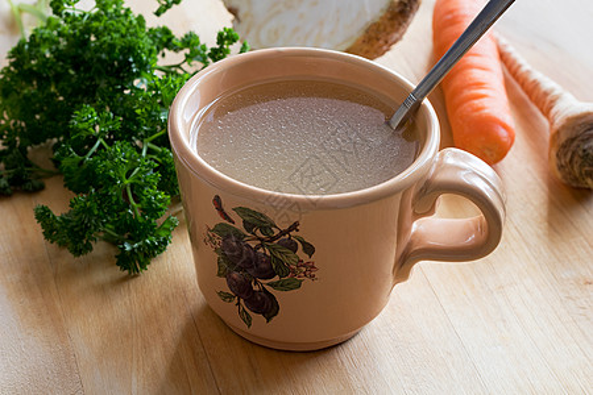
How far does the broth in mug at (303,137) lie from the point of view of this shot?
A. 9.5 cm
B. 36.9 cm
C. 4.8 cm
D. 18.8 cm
B. 36.9 cm

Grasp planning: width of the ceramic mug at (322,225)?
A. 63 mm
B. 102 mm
B. 102 mm

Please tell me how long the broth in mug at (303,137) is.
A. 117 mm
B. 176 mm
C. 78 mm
C. 78 mm

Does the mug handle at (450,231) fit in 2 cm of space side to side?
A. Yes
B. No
B. No

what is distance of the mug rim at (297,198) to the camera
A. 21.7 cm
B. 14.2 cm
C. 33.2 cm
C. 33.2 cm

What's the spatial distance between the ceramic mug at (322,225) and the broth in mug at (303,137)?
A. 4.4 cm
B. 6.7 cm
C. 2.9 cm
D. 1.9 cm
A. 4.4 cm

